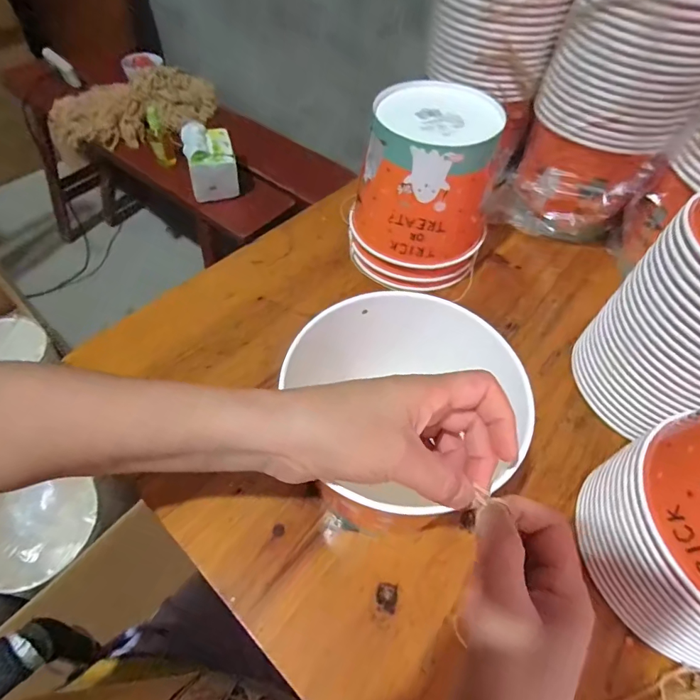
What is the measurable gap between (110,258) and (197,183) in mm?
794

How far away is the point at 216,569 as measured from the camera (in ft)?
1.106

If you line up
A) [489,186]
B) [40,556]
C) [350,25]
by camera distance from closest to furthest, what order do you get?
[489,186]
[40,556]
[350,25]

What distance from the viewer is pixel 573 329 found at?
0.492m

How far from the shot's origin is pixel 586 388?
439mm

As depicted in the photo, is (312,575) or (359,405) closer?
(359,405)

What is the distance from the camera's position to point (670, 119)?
0.432 m

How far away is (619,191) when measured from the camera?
1.648 ft

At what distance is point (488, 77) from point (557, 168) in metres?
0.136

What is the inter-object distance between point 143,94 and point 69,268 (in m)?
0.636

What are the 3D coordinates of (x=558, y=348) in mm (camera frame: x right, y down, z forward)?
(230, -1, 475)

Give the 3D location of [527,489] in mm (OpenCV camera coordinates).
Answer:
(160, 126, 388)

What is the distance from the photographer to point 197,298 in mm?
493

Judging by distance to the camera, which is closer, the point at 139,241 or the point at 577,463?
the point at 577,463

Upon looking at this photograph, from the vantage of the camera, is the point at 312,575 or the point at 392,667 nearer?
the point at 392,667

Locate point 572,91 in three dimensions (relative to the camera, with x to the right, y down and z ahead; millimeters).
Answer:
(237, -275, 458)

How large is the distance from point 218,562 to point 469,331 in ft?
0.868

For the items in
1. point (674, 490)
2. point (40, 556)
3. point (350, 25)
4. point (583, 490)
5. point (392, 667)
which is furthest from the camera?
point (350, 25)

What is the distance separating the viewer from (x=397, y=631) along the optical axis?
31.8 cm

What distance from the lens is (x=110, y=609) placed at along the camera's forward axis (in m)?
0.562

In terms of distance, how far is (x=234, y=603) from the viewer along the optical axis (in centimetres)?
32.4

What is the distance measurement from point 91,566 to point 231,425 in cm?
51.4

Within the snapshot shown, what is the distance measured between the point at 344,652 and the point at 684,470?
259 millimetres
